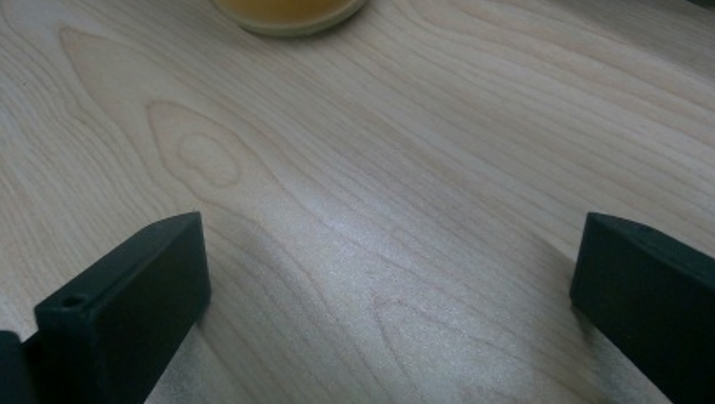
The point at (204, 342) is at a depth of 84 mm.
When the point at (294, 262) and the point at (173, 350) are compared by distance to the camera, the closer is the point at (173, 350).
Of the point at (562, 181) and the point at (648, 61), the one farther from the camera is the point at (648, 61).
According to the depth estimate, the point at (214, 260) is 93 mm from the camera.
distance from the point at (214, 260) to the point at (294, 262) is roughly 20 mm
